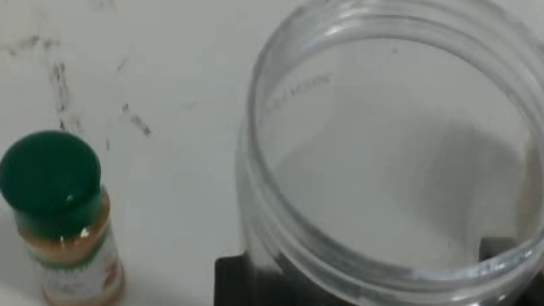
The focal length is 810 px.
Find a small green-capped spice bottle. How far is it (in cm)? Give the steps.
Pixel: (50, 173)
Edges: (24, 241), (109, 206)
Size in pixels = √((109 − 24)² + (241 − 206)²) = 92 px
Actual size ≈ 3.4 cm
Depth = focal length × actual size / size in pixels = 810 × 3.4 / 92 = 29.9 cm
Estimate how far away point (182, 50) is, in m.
0.459
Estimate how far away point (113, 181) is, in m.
0.412
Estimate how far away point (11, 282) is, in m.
0.380
